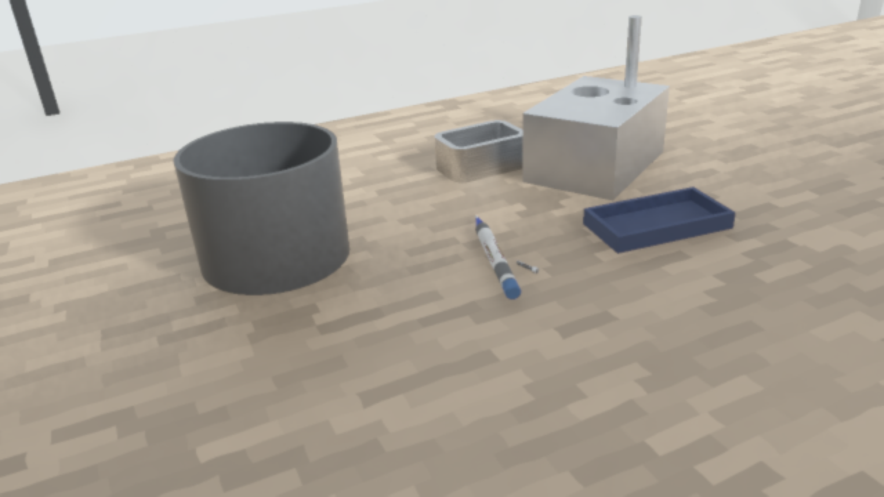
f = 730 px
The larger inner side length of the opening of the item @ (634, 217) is 0.088 metres.
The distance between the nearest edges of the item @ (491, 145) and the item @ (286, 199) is 0.124 metres.
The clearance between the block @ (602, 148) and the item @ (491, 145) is 0.014 metres.
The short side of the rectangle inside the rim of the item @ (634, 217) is 0.043 metres.
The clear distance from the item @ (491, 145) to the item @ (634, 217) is 0.117 metres.
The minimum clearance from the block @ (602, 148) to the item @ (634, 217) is 0.027 metres.
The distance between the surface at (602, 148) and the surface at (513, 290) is 0.172 metres.
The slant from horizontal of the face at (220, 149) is 90°.
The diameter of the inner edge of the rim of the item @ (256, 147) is 0.100 metres.
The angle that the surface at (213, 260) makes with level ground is 89°.
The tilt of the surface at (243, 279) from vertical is 1°.
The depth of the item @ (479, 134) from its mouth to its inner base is 0.025 metres.
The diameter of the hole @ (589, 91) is 0.033 metres.
